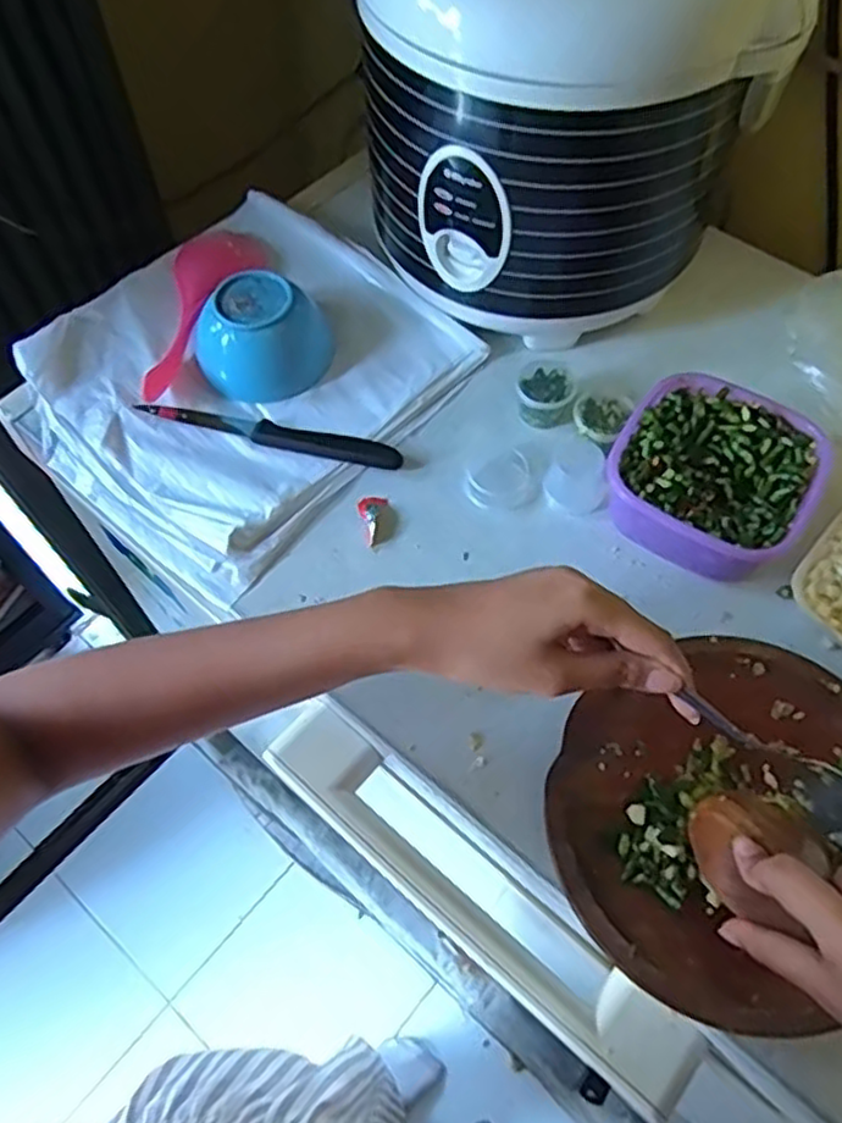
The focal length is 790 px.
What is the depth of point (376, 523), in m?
0.526
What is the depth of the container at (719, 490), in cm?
50.4
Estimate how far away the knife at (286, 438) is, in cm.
56.2
